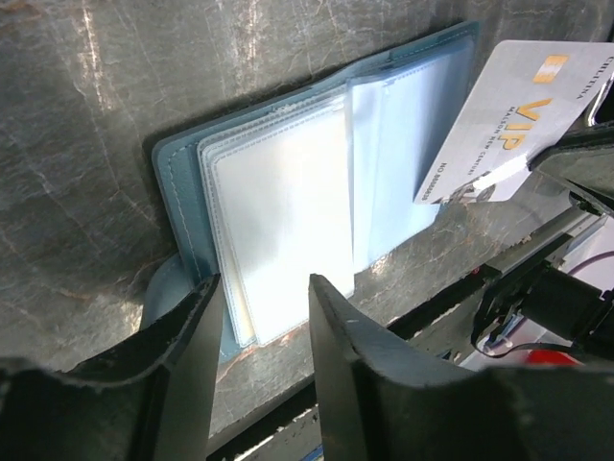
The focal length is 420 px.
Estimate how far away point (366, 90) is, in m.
0.147
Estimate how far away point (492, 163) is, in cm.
19.0
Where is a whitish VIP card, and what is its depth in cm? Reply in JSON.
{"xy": [542, 79], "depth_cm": 15.2}
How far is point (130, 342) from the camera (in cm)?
8.8
